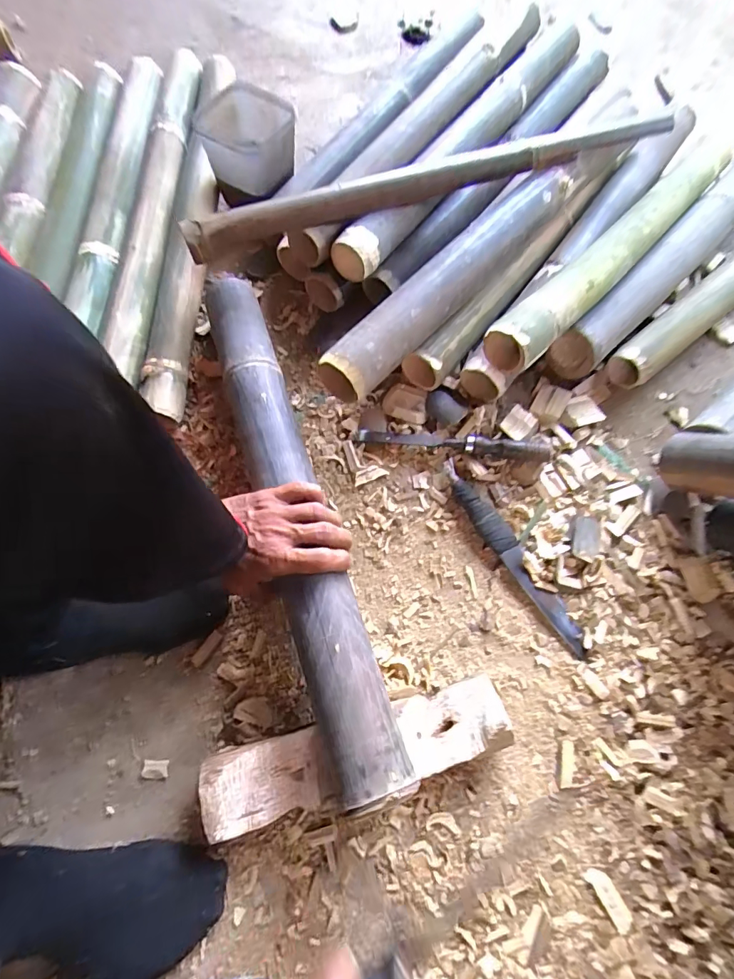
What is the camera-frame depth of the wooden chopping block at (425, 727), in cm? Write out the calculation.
Edge pixels: (198, 805), (507, 717)
Physical size across the view ≈ 32.6 cm
Size in pixels = √((507 − 198)² + (805 − 717)²) = 321 px
Focal length ≈ 450 px
Depth = focal length × physical size / size in pixels = 450 × 32.6 / 321 = 45.7 cm
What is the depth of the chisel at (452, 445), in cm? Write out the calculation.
Edge pixels: (352, 435), (553, 453)
Physical size across the view ≈ 26.1 cm
Size in pixels = √((553 − 352)² + (453 − 435)²) = 202 px
Depth = focal length × physical size / size in pixels = 450 × 26.1 / 202 = 58.1 cm
